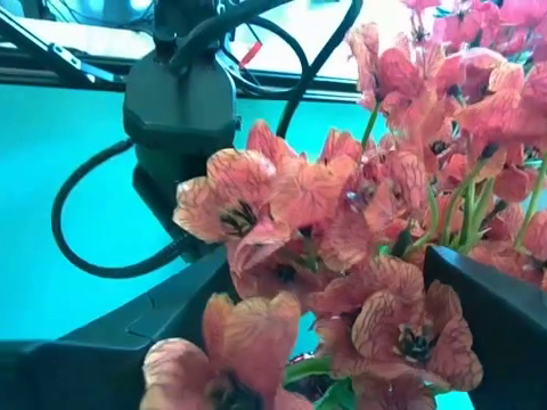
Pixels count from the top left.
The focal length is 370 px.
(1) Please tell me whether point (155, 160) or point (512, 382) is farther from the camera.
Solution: point (155, 160)
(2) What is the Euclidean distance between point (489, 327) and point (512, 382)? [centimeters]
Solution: 1.1 cm
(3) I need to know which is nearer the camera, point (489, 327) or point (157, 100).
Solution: point (489, 327)
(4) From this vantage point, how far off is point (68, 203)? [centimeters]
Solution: 42.0 cm
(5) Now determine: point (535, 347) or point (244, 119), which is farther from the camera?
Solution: point (244, 119)
